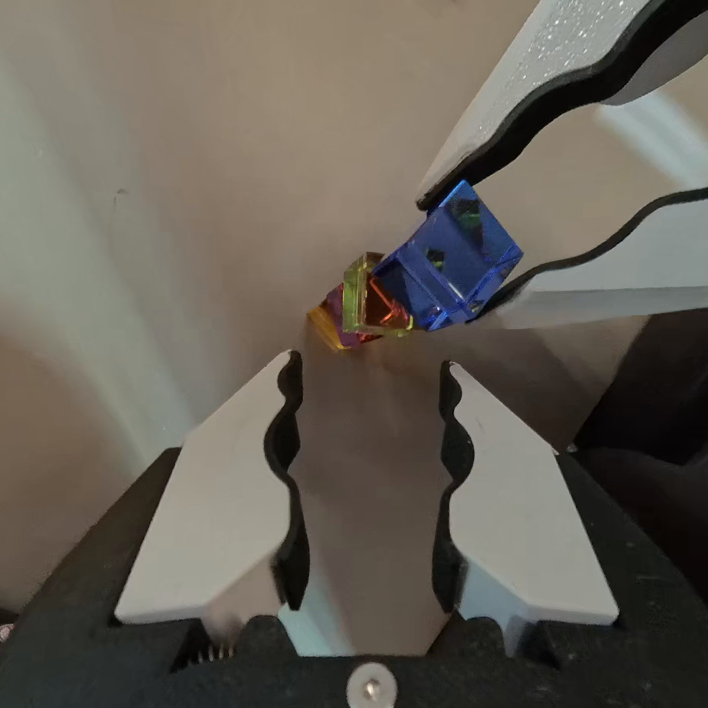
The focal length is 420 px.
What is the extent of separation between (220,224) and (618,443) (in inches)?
9.98

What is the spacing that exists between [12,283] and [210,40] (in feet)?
0.429

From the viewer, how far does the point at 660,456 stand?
219 mm

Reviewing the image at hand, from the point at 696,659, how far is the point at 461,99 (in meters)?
0.261

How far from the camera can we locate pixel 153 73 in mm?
196

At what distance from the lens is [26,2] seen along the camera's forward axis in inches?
7.24

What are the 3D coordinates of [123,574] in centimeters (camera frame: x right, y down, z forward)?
(-3.6, 3.6, 6.6)

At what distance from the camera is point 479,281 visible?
4.18 inches

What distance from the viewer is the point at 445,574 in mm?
72

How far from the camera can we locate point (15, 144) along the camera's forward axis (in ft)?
0.589

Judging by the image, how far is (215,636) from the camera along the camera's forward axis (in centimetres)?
6.0

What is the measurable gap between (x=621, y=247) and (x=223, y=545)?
0.094 metres

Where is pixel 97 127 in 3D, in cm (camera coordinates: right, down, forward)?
(-10.1, -8.8, 18.8)

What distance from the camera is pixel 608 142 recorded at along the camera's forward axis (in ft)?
0.903

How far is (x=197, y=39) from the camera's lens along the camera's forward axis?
0.202 m

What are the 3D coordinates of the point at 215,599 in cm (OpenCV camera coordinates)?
(-2.1, 3.8, 6.1)

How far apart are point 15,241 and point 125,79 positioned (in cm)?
7.9
